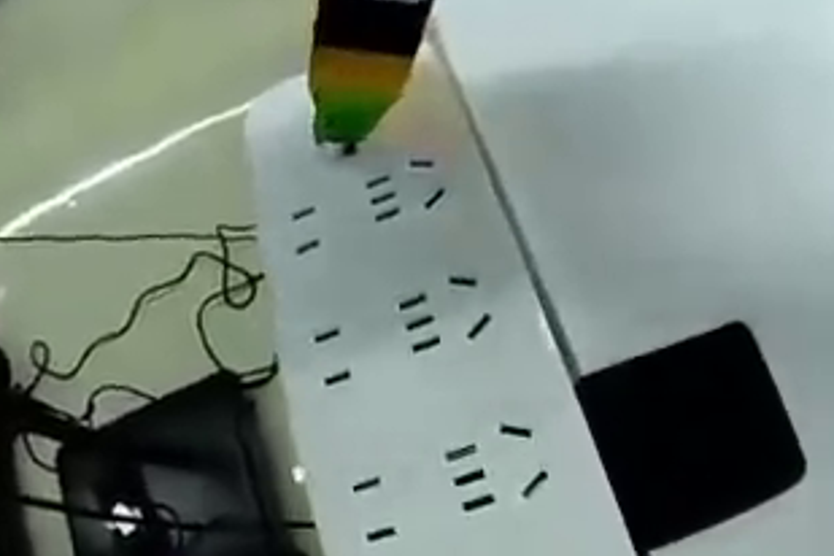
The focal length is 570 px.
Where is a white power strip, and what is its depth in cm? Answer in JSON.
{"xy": [457, 484], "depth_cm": 13.4}
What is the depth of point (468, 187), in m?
0.157
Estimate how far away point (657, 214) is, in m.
0.171
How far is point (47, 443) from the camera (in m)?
0.898
